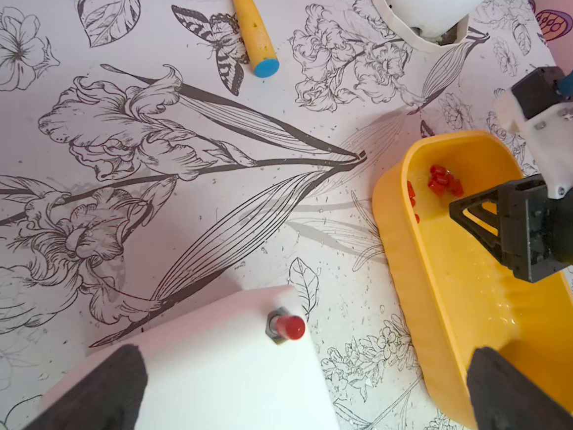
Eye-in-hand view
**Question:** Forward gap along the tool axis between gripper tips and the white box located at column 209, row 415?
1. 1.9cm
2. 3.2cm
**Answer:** 1

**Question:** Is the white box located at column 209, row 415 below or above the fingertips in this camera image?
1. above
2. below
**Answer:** 2

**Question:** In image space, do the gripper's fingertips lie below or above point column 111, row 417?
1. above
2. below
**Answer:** 1

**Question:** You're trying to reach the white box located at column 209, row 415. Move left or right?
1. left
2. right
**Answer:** 1

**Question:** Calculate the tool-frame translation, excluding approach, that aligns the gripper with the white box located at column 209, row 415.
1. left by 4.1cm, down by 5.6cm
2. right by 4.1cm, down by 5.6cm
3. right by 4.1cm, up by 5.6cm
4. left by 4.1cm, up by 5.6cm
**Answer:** 1

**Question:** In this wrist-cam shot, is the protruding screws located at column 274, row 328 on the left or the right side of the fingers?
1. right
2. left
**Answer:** 2

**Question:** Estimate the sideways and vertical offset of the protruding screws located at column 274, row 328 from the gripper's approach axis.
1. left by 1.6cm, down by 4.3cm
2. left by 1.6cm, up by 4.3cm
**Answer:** 1

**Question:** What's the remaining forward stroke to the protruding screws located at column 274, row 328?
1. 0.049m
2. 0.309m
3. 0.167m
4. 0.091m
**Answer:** 1

